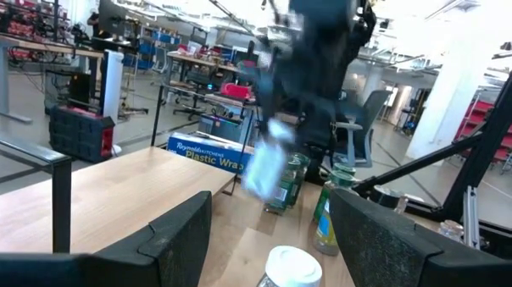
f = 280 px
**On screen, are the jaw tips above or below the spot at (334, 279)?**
Above.

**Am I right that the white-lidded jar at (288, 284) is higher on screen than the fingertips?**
No.

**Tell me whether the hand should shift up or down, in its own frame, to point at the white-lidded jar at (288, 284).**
Down.

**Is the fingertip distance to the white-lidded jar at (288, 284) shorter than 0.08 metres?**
No.

